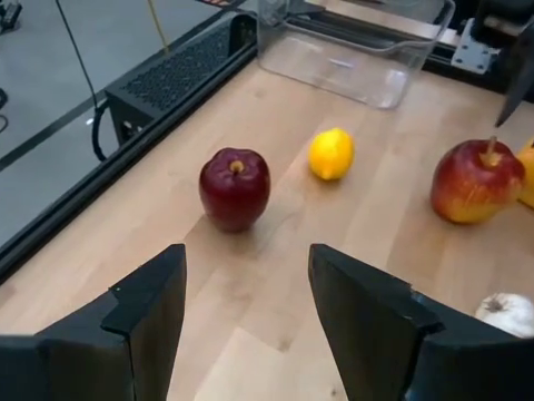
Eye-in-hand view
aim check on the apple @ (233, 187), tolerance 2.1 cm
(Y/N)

N

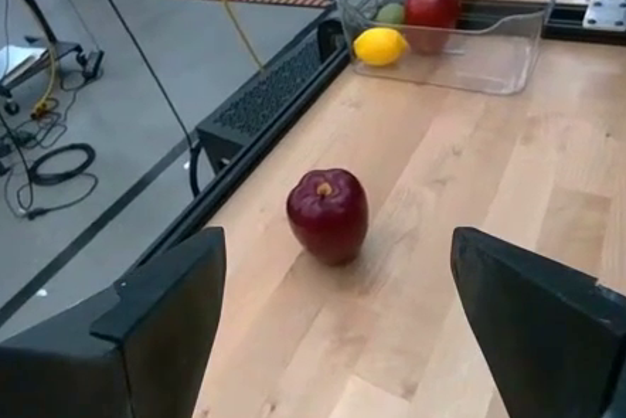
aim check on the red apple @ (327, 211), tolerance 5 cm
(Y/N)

N

